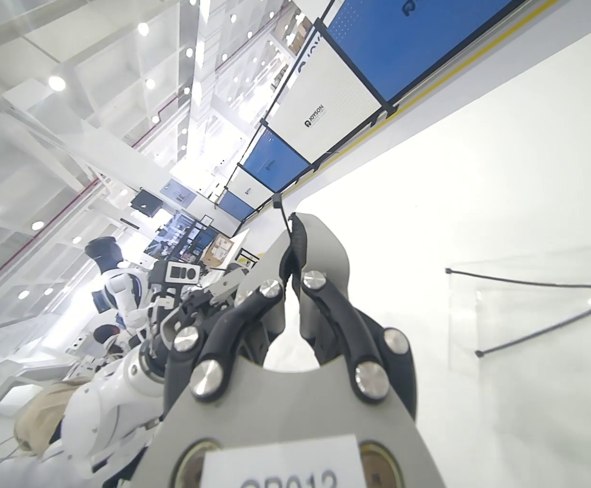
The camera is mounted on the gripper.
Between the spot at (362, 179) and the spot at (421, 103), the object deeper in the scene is the spot at (421, 103).
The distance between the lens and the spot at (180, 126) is 634 cm.
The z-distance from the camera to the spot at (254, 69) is 608 cm.
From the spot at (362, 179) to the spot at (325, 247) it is 50 cm.
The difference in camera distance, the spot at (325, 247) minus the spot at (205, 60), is -541 cm.
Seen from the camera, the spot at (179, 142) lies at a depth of 642 cm.
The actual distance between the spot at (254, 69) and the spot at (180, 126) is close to 281 cm.
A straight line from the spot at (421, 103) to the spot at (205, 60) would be 637 cm long.
